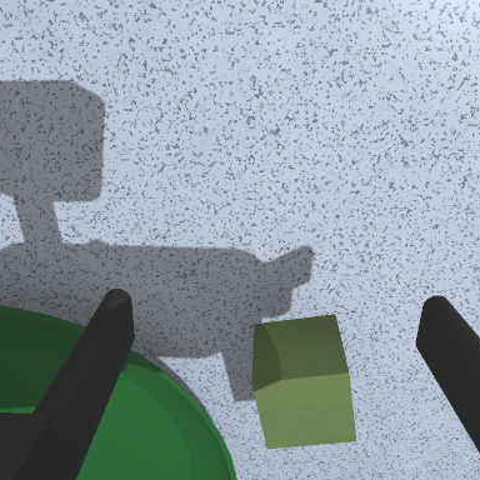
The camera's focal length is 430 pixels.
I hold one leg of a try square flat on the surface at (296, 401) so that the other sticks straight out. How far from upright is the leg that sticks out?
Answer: 0°
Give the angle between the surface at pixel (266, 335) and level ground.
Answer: 90°
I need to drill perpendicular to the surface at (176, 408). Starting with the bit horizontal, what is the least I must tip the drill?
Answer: 68°
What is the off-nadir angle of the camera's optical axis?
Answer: 26°
